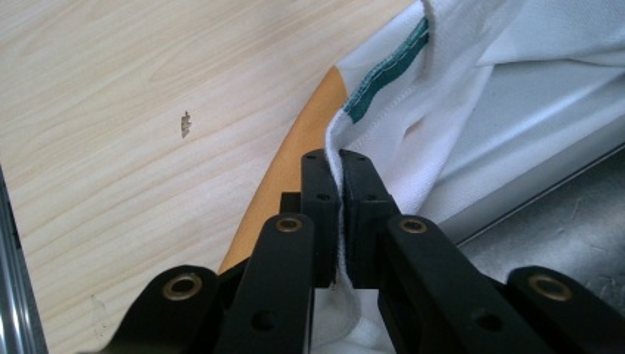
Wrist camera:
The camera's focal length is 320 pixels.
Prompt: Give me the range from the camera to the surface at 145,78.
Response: ~0.197 meters

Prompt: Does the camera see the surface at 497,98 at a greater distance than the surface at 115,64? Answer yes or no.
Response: No

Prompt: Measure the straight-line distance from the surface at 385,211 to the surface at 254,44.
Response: ~0.153 meters

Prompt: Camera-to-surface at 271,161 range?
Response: ~0.174 meters

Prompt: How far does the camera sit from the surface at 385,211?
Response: ~0.082 meters

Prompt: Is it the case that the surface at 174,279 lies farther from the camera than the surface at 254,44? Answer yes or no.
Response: No

